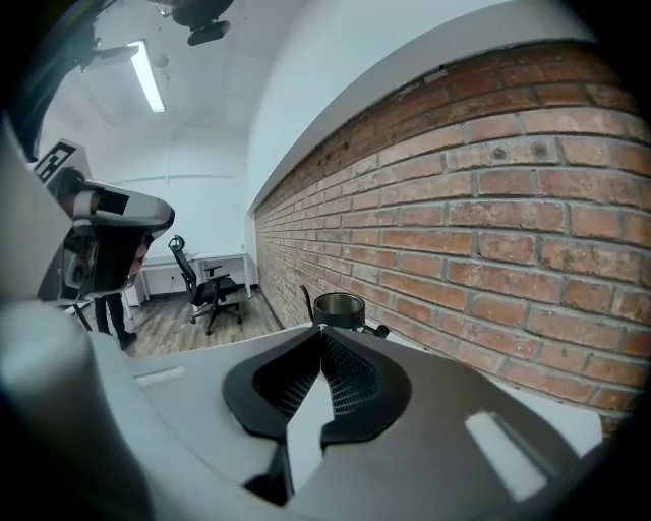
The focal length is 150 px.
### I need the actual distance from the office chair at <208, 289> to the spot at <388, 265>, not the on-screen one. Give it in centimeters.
187.5 centimeters

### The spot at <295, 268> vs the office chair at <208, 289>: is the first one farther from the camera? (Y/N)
N

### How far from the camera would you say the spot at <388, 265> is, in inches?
16.0 inches

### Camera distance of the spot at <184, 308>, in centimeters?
175.3 centimeters

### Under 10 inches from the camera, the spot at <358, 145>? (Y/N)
N

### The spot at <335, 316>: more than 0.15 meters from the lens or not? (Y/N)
Y

